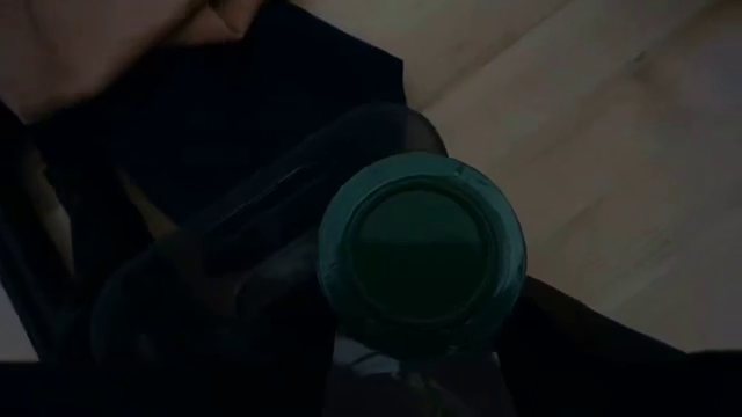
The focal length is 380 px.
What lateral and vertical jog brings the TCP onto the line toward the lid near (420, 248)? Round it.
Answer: right by 0 centimeters, up by 2 centimeters
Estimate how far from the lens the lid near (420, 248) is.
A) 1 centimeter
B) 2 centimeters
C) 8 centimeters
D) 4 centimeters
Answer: C
